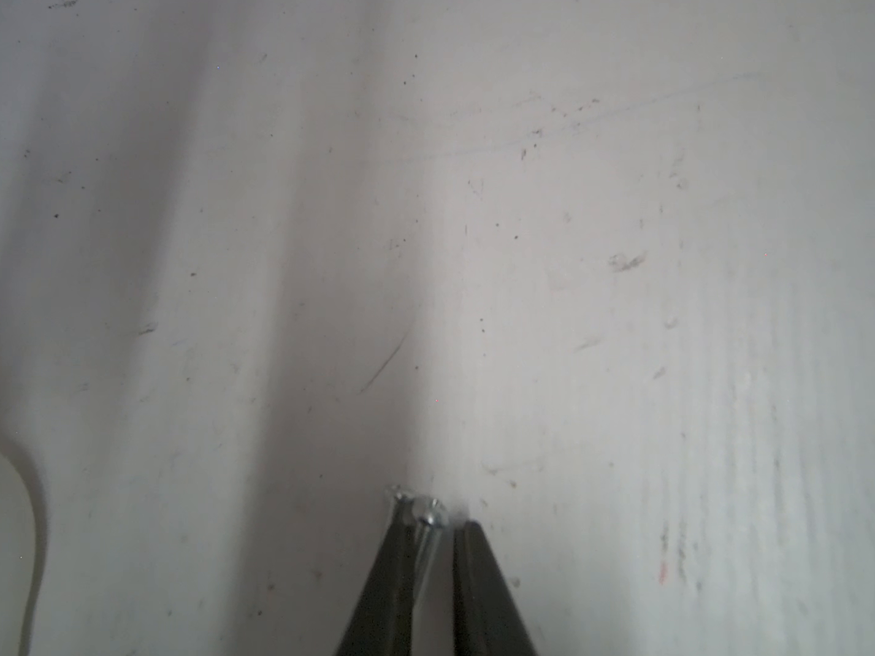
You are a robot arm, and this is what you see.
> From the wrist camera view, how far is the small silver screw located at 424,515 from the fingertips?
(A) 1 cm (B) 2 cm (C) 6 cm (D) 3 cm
(A) 1 cm
